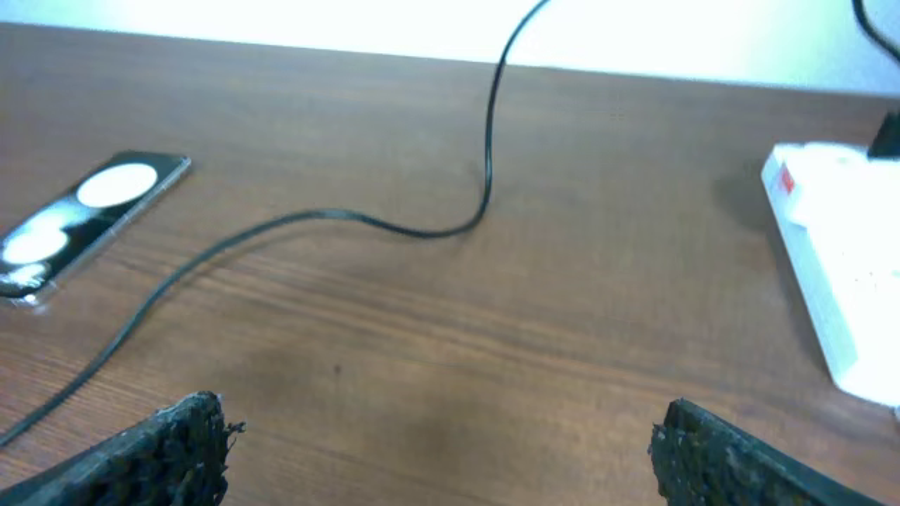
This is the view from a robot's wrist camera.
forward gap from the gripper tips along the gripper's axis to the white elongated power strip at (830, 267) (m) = 0.154
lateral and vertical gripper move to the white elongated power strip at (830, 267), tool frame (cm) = right 21.3 and down 4.1
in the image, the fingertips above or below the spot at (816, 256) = below
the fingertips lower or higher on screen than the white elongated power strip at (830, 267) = lower
